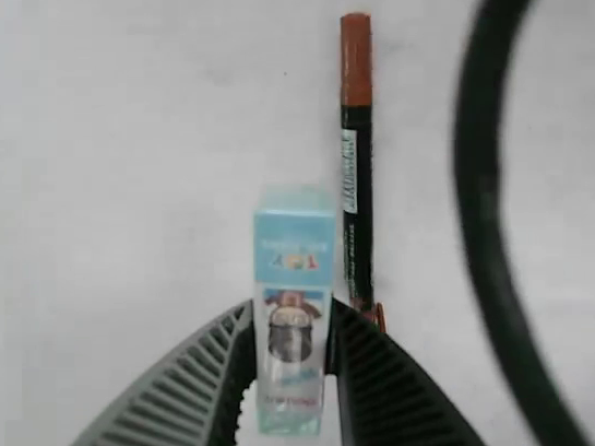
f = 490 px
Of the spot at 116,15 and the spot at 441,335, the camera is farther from the spot at 441,335.
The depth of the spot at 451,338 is 8.3 inches.
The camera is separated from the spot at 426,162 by 7.2 inches.
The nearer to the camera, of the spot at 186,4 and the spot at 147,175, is the spot at 186,4.
